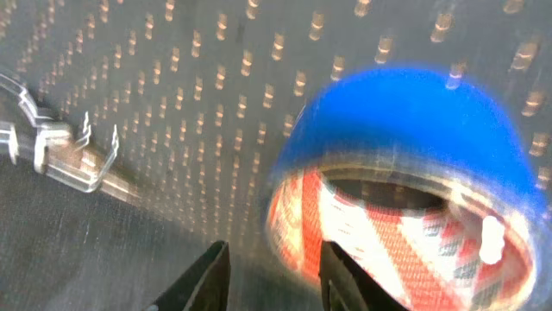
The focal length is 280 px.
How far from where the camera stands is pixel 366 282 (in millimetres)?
66

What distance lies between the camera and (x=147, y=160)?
21.1cm

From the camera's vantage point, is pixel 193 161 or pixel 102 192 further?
pixel 102 192

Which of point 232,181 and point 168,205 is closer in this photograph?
point 232,181

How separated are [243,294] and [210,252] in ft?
0.710

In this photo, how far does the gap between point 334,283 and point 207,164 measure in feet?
0.422

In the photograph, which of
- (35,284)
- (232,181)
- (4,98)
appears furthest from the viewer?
(35,284)

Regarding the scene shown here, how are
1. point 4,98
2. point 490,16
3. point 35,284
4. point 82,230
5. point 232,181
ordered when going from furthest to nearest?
point 82,230
point 35,284
point 4,98
point 232,181
point 490,16

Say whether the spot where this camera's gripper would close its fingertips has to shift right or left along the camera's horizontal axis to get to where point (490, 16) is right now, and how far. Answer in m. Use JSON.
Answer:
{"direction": "right", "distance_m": 0.090}

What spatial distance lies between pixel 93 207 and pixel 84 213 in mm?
10

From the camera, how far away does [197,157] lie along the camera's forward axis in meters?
0.189

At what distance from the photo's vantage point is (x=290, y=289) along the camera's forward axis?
28.1 centimetres

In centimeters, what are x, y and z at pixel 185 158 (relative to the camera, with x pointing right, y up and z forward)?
(-6.2, 0.0, 19.4)

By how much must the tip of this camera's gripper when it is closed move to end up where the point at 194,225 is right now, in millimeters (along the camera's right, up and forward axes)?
(-77, -34, 166)

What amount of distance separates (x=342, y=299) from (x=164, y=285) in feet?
0.817

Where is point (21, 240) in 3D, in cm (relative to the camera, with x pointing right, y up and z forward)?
(-25.7, -8.3, 28.1)

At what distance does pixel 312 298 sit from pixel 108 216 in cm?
23.4

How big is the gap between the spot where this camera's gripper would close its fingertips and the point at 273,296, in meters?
0.208

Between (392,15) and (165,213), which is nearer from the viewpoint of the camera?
(392,15)

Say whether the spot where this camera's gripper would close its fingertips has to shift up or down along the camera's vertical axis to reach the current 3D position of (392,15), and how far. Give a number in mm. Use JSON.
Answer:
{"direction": "up", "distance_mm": 92}

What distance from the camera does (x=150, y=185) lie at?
239mm

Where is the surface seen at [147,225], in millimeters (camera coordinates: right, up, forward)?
(-140, -72, 304)

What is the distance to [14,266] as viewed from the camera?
0.267m

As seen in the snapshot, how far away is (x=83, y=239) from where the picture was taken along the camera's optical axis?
0.288 m

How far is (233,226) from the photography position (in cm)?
23.7

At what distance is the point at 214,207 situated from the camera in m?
0.225

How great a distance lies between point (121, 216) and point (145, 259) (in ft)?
0.192
